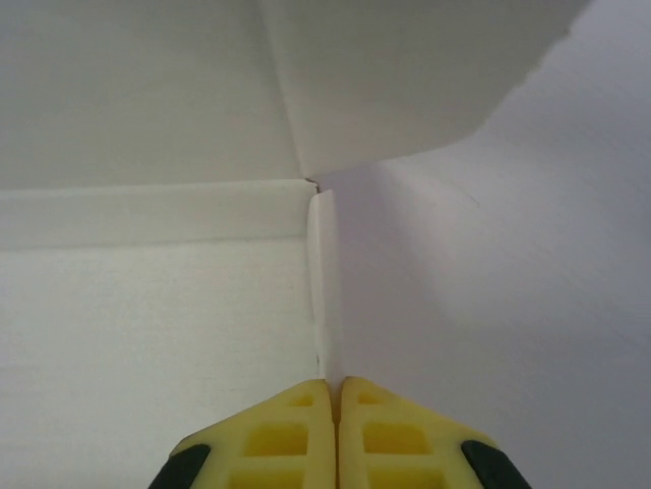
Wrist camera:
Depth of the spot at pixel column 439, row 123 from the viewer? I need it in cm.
Around 14.1 cm.
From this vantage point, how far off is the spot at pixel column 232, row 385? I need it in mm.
Somewhere near 125 mm.
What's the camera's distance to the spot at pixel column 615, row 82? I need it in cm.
It's 14.2 cm away.
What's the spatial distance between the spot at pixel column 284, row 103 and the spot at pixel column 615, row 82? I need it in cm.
Close to 12.0 cm.
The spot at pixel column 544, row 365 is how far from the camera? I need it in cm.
Roughly 12.4 cm.
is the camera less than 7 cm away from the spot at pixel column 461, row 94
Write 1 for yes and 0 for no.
0
